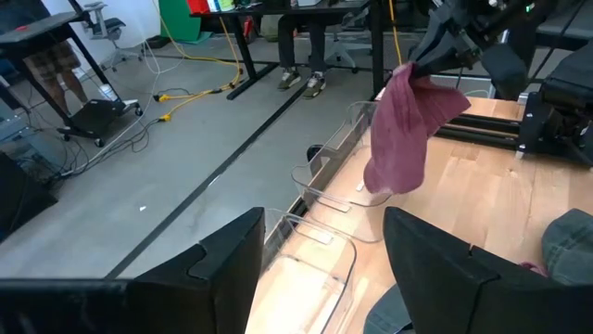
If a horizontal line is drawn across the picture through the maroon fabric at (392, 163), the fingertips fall below it.
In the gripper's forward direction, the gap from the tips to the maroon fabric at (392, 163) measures 0.247 m.
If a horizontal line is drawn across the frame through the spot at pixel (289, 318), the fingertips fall above it.
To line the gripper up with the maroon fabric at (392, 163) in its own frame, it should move 0.101 m to the right and 0.061 m down.
